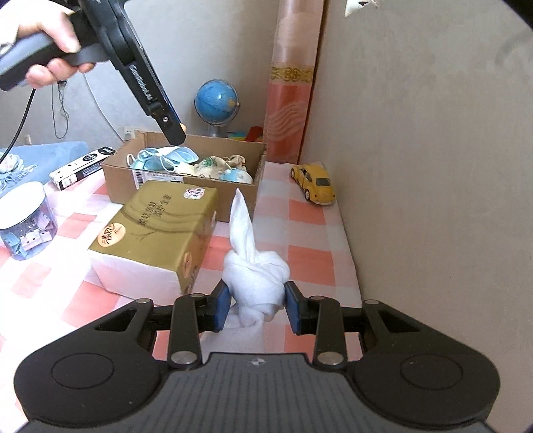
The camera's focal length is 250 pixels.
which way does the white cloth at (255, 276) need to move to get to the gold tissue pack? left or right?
left
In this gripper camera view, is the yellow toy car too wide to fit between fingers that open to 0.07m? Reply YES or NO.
NO
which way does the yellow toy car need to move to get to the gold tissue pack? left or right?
left
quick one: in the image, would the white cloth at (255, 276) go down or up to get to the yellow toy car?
up
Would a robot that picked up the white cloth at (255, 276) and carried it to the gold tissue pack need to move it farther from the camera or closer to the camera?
farther
